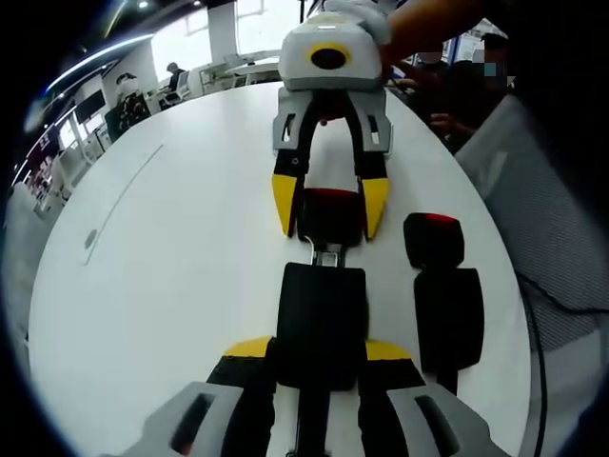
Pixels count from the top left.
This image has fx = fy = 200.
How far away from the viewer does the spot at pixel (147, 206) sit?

Approximately 7.6in.

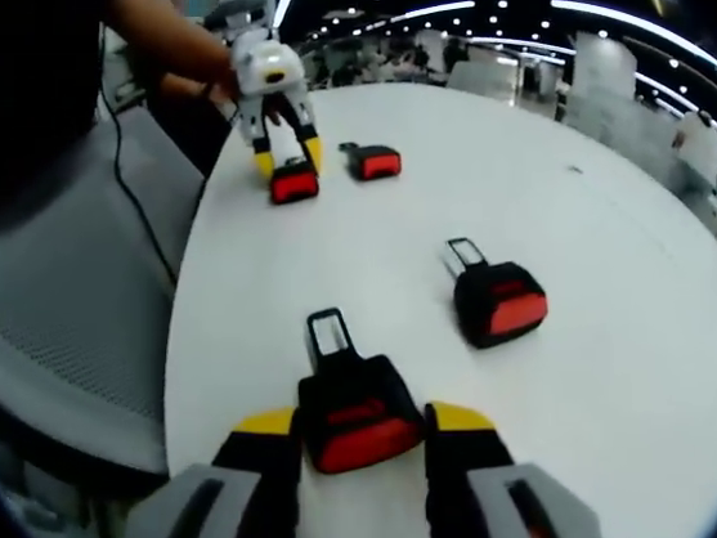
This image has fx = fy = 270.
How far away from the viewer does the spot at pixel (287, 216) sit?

Approximately 10.4in.

